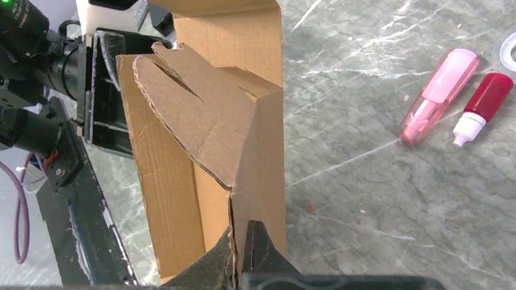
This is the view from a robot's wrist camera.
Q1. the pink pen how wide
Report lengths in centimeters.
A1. About 2.5 cm.

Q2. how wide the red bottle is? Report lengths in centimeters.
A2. About 2.0 cm.

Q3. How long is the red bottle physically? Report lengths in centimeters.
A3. About 6.0 cm.

